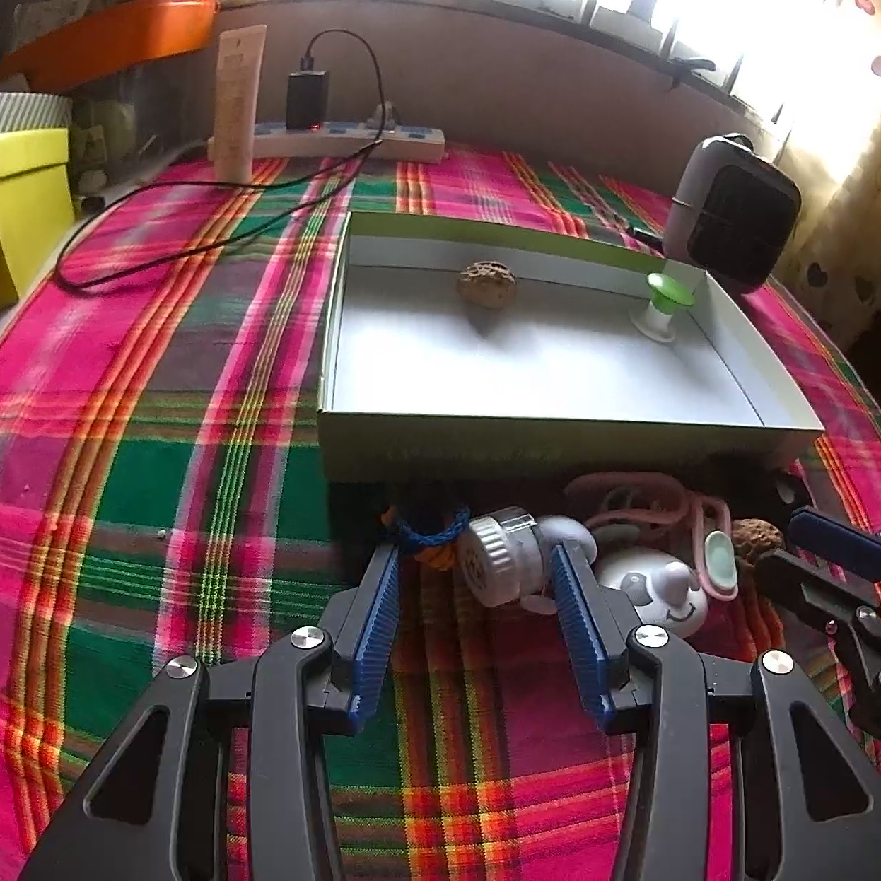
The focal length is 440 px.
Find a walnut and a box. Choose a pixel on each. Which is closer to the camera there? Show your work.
Walnut: pixel (486, 286), depth: about 20.5 cm
Box: pixel (432, 384), depth: about 18.0 cm
Depths: 18.0 < 20.5
Answer: box
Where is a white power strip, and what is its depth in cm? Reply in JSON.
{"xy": [337, 138], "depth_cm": 34.0}
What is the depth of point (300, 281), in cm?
21.0
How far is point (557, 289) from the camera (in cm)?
25.2
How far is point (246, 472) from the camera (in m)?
0.139
